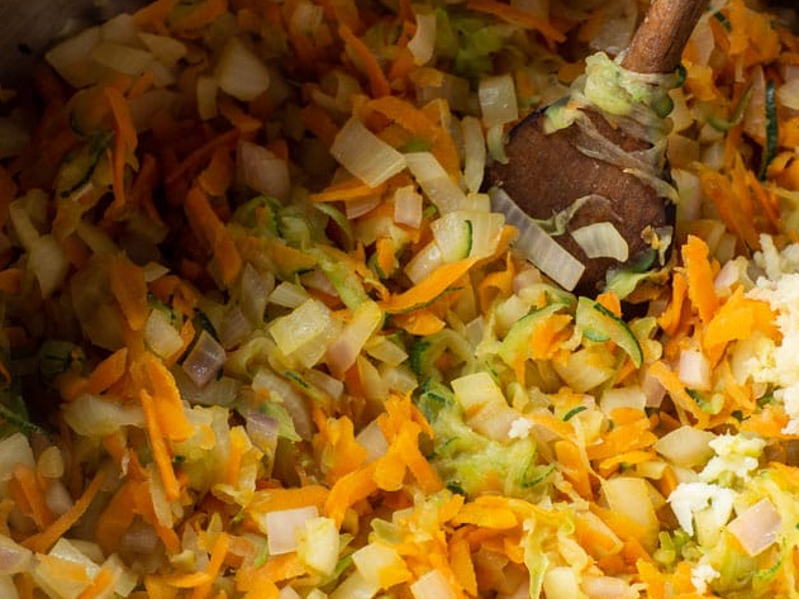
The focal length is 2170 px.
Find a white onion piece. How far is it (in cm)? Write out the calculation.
Pixel: (538, 243)
Opposite edges: (490, 191), (575, 286)
Size in the image = √((575 − 490)² + (286 − 191)²) = 127 px
True size ≈ 2.3 cm
Depth = focal length × true size ÷ size in the image = 2170 × 2.3 ÷ 127 = 39.3 cm
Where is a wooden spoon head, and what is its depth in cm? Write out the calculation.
Pixel: (578, 179)
Opposite edges: (509, 131), (660, 250)
Size in the image = √((660 − 509)² + (250 − 131)²) = 192 px
True size ≈ 3.4 cm
Depth = focal length × true size ÷ size in the image = 2170 × 3.4 ÷ 192 = 38.4 cm
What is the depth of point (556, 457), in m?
0.37
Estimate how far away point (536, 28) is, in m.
0.40
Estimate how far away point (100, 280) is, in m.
0.38
